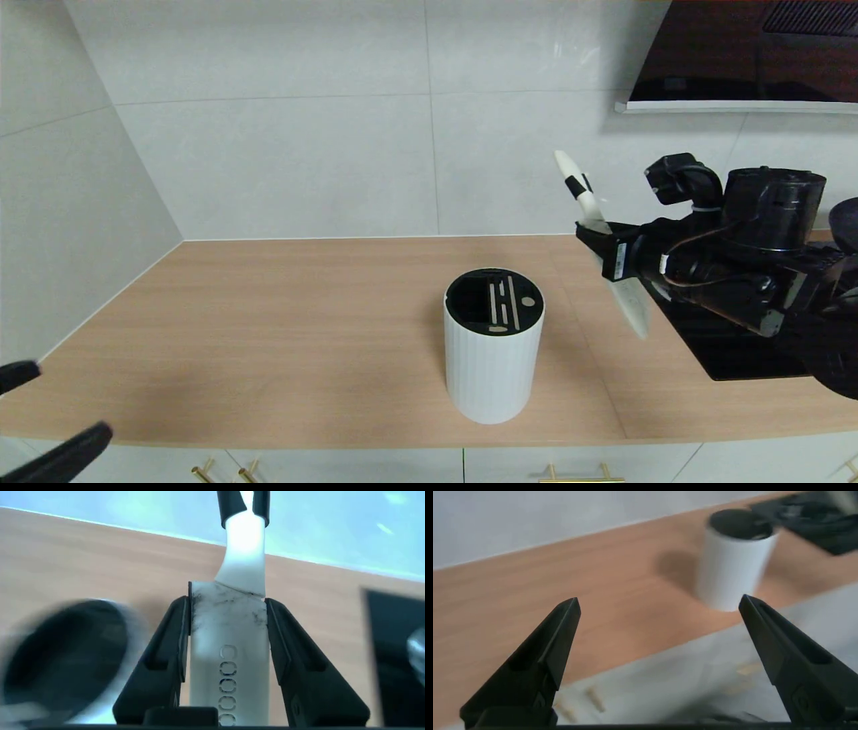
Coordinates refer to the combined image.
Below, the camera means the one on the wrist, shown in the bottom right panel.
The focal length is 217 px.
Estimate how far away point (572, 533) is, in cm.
82.2
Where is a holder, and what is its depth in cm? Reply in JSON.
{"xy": [732, 557], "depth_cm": 41.8}
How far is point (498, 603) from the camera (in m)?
0.593
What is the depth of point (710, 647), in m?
0.591
